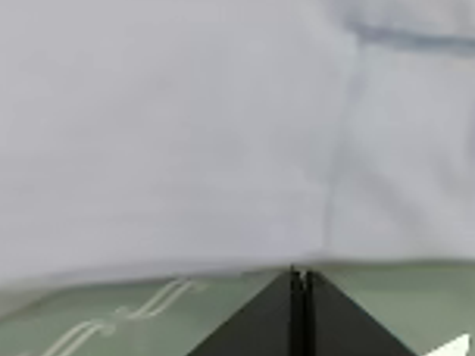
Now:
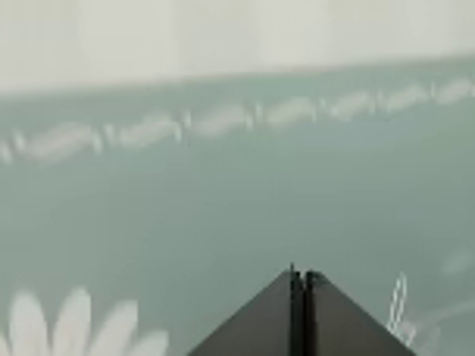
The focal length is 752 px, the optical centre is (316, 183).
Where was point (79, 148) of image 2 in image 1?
out of view
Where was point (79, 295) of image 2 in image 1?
out of view
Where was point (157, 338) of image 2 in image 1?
out of view
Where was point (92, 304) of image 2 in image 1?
out of view
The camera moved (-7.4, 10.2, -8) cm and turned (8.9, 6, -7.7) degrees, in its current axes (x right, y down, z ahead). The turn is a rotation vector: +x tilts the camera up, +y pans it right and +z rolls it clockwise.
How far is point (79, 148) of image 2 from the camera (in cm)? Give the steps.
Match in image 1: out of view, so can't triangulate
Estimated depth ≈ 29.6 cm
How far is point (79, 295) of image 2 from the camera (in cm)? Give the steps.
Match in image 1: out of view, so can't triangulate
Estimated depth ≈ 30.2 cm
